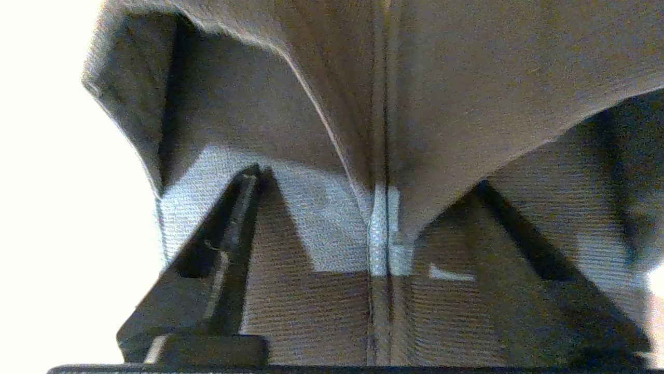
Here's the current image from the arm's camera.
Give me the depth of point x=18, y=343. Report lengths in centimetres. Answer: 20.0 centimetres
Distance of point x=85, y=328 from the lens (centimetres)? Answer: 20.0 centimetres
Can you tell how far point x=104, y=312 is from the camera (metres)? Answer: 0.200 metres
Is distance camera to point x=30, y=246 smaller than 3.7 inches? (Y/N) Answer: N
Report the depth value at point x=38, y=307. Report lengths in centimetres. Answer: 20.3 centimetres
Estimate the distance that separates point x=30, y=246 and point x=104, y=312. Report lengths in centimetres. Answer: 6.5 centimetres
